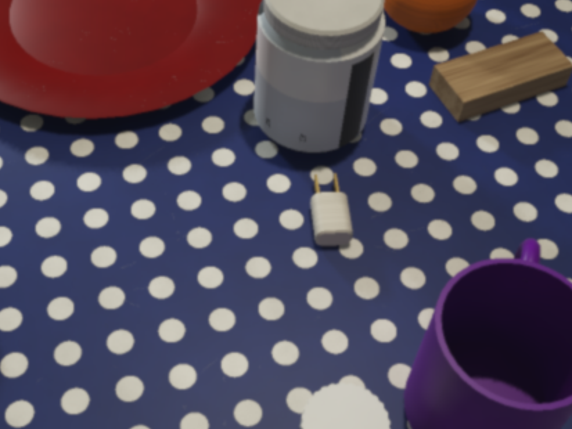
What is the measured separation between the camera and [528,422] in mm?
411

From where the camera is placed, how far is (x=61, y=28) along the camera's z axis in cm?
65.1

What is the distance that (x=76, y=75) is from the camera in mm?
622

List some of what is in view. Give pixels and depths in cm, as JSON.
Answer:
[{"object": "block", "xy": [500, 75], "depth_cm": 62.4}, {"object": "plug", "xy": [331, 216], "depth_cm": 54.7}, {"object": "plate", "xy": [99, 8], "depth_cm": 66.6}]

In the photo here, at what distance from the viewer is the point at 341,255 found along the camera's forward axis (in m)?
0.550

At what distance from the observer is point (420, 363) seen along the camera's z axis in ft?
1.490

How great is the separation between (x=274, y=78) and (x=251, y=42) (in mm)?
97

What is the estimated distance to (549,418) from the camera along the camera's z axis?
1.348 ft

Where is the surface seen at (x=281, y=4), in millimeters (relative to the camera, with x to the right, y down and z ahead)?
(-3, -125, 522)

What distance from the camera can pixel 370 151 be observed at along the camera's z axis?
23.73 inches

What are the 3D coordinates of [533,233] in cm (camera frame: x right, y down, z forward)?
(16.0, 1.2, 57.0)

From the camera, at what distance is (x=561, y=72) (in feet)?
2.081
